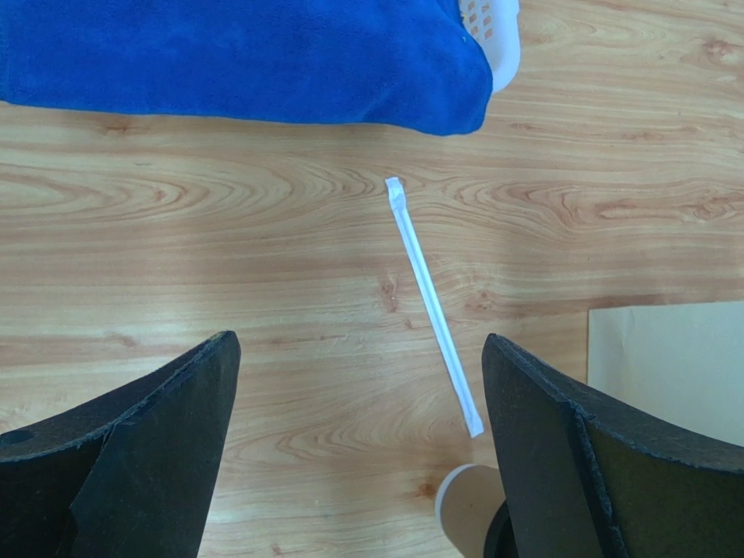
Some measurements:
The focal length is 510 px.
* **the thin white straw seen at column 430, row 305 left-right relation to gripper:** right
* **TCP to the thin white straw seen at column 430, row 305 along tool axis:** 7.5 in
